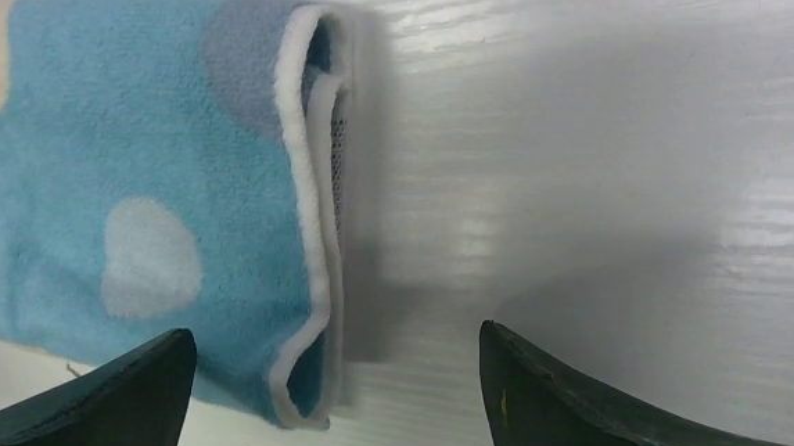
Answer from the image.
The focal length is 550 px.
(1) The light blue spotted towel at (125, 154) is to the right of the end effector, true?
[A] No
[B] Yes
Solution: A
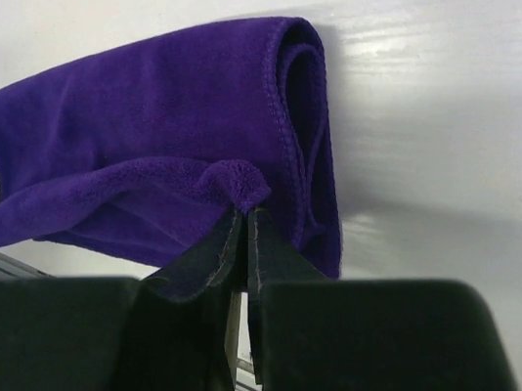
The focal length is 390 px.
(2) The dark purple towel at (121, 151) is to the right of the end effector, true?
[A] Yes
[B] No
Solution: B
